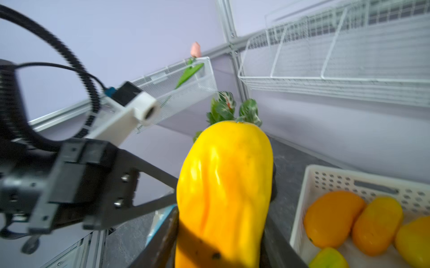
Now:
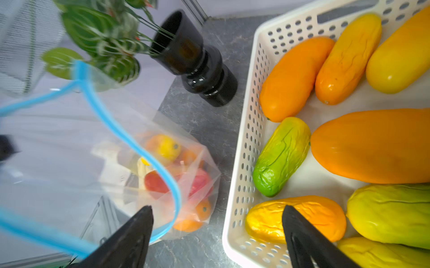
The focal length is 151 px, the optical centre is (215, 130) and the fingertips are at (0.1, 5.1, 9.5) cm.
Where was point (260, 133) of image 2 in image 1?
[299, 249]
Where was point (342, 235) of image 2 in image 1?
out of view
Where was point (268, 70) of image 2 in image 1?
[311, 199]
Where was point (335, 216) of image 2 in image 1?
out of view
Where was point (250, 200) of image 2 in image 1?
out of view
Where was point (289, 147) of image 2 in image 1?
out of view
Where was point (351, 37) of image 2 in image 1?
[381, 207]
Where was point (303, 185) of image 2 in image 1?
out of view
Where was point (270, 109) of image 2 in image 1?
[313, 232]
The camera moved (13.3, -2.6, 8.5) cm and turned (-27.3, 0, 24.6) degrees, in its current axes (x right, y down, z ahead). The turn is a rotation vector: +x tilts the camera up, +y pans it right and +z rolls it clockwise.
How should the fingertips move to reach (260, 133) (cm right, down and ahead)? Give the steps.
Same point in image 1: (299, 249)
Lens distortion: small
Without the rotation = (299, 249) rotated by (27.3, 0, -24.6) degrees = (307, 125)
Disparity in x = 307 - 260 = 47 px
Pixels from centre = 307 - 215 = 92 px
Depth = (focal length * move right - pixels from centre * move ahead) / disparity = (151 * 13.3 - 92 * 8.5) / 47 = (2008.3 - 782) / 47 = 1226.3 / 47 = 26.1 cm
Right of the camera = (x - centre x) * depth / focal length = (260 - 215) * 26.1 / 151 = 7.8 cm
Down from the camera = (y - centre y) * depth / focal length = (133 - 130) * 26.1 / 151 = 0.5 cm
Offset = (right, down, depth) - fingertips = (7.8, 0.5, 26.1) - (0.1, 5.1, 9.5) = (7.7, -4.6, 16.6) cm
Between the fingers? no
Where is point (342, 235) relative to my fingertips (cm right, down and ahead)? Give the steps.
Same point in image 1: out of view, so can't triangulate
Depth ~ 16.0 cm
Right of the camera ~ 13.5 cm
Down from the camera ~ 10.4 cm
Offset = (right, down, depth) - fingertips = (13.5, 10.4, 16.0) - (0.1, 5.1, 9.5) = (13.4, 5.3, 6.5) cm
Between the fingers? no
